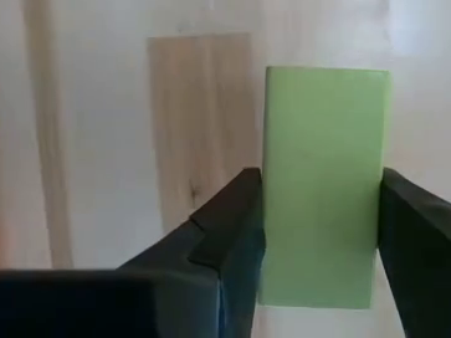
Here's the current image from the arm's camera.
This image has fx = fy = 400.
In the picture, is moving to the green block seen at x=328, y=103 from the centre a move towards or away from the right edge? towards
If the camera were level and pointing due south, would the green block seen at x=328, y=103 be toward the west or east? west
